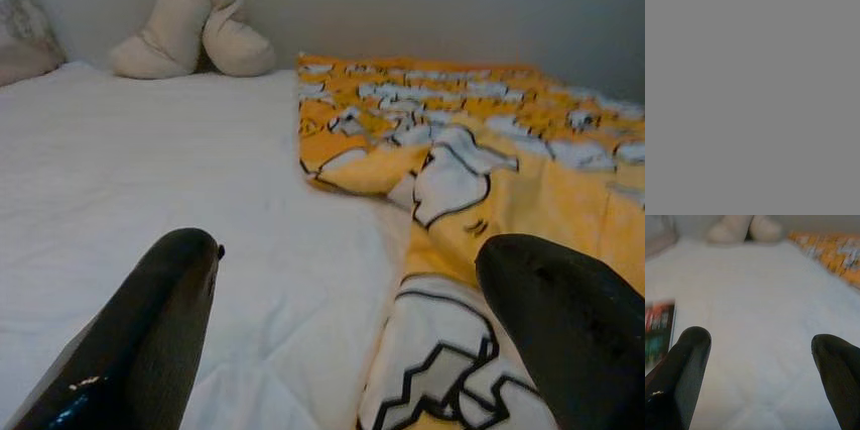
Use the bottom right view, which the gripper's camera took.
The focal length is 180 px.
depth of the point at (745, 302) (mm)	491
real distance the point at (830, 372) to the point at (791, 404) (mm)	209
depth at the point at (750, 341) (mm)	360
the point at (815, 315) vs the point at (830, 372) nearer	point at (830, 372)
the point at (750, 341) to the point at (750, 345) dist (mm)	13
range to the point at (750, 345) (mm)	349
